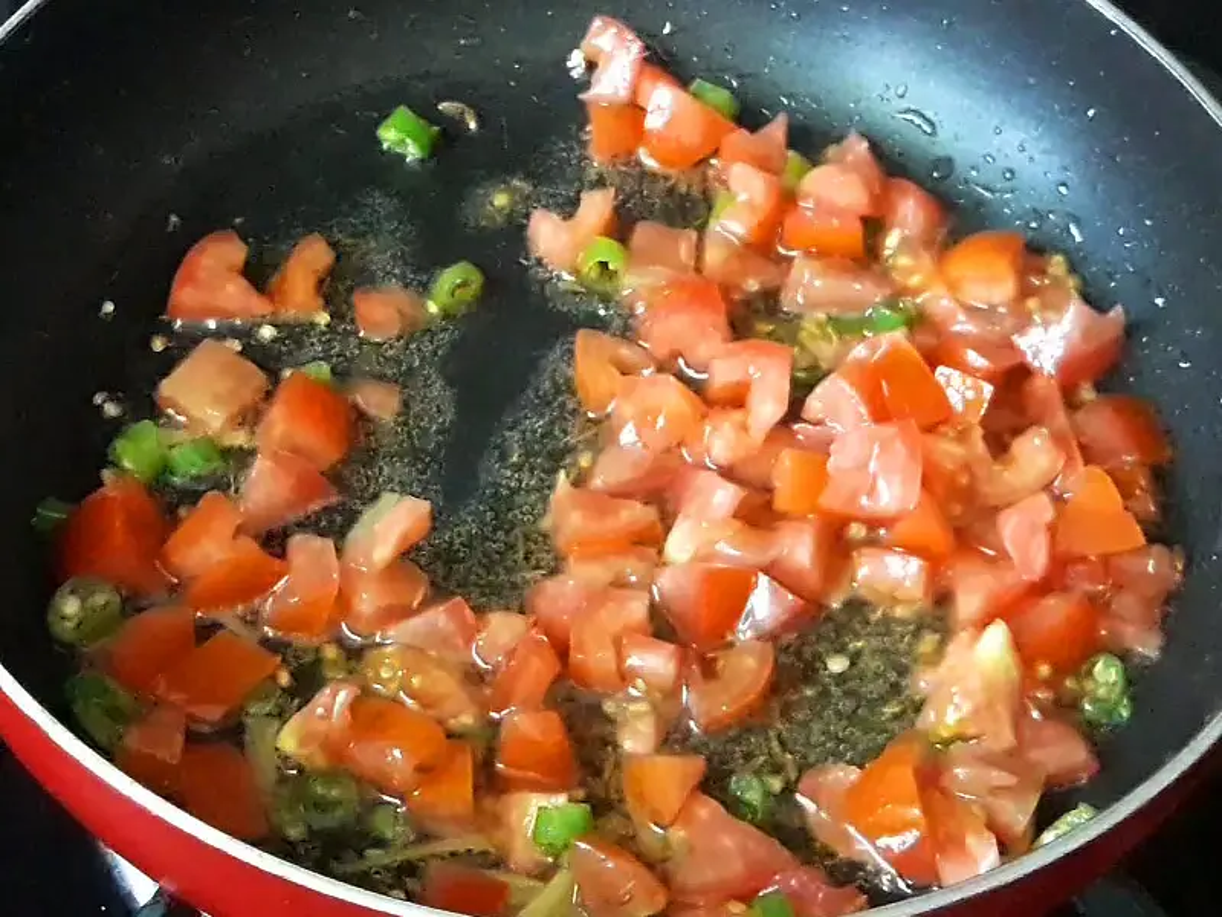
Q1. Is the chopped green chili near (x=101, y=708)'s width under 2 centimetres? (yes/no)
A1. Yes

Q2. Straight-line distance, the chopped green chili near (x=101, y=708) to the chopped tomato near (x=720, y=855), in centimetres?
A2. Around 10.4 centimetres

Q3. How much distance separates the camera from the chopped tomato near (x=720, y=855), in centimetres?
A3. Around 35.2 centimetres

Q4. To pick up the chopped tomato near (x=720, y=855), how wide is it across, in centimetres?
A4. Around 2.0 centimetres

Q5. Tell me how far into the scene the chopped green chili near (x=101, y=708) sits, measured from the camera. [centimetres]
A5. Around 36.2 centimetres

